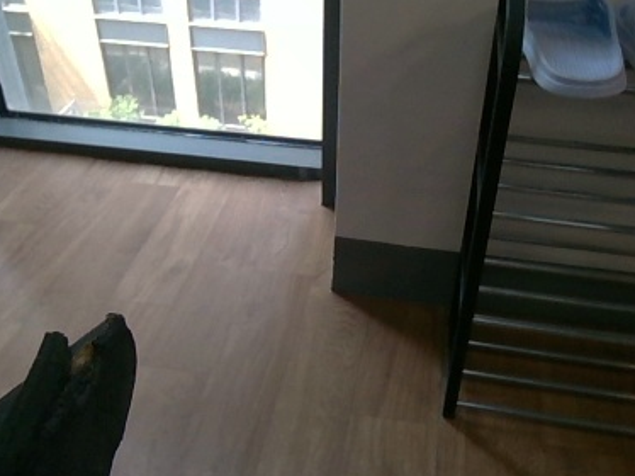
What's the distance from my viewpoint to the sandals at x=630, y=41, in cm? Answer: 67.1 cm
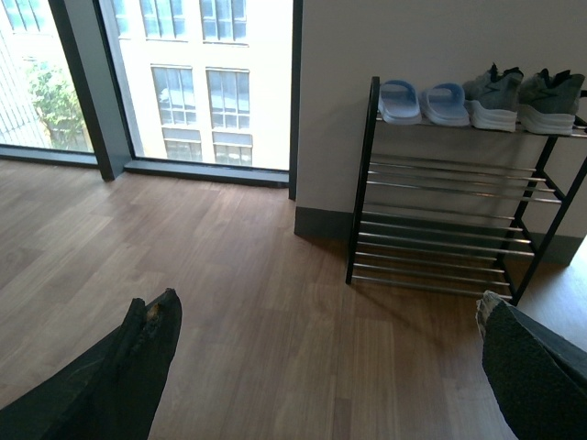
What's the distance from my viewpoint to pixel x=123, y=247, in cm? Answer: 122.1 cm
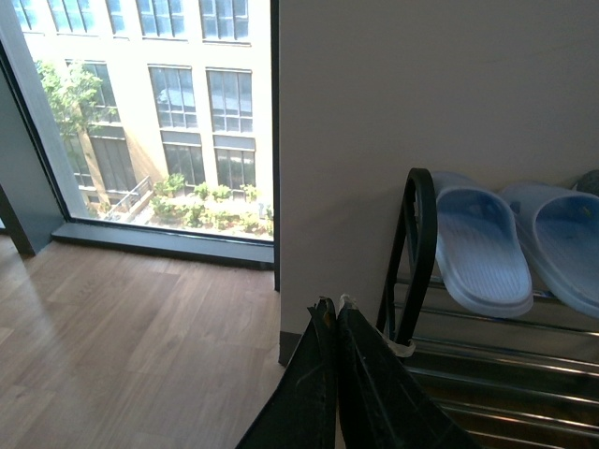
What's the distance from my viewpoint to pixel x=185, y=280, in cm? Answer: 113.0 cm
